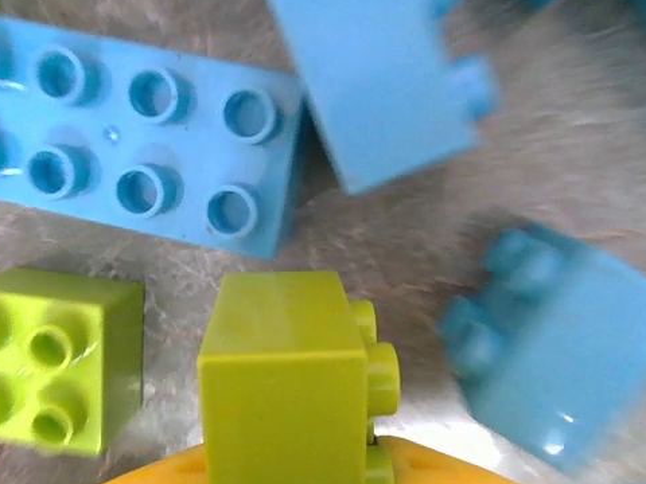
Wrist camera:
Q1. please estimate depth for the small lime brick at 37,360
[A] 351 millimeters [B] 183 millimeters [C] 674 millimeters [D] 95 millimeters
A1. [D] 95 millimeters

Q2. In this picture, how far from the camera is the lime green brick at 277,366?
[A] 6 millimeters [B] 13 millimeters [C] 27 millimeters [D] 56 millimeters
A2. [D] 56 millimeters

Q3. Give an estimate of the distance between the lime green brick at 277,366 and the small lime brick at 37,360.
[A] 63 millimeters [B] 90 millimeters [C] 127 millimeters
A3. [A] 63 millimeters

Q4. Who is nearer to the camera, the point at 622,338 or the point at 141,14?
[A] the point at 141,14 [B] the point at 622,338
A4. [B] the point at 622,338

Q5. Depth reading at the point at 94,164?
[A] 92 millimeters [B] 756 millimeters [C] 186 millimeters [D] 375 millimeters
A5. [A] 92 millimeters

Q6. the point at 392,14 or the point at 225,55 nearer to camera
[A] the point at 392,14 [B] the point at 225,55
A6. [A] the point at 392,14

